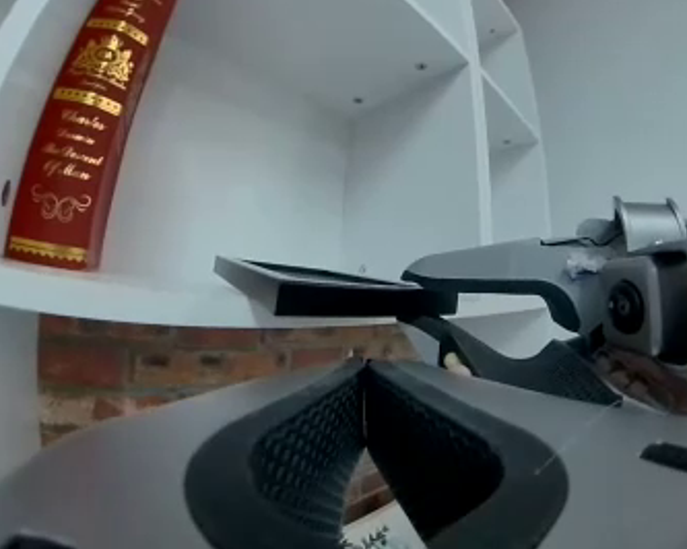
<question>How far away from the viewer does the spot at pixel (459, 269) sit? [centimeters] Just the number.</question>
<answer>15.4</answer>
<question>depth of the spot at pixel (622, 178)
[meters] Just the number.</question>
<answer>0.608</answer>
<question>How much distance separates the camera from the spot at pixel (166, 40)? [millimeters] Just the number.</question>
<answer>302</answer>
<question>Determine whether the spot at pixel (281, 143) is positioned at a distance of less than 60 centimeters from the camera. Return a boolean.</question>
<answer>true</answer>
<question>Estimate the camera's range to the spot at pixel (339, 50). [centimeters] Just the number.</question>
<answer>33.7</answer>
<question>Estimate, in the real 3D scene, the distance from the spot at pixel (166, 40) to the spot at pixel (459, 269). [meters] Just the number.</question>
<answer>0.438</answer>
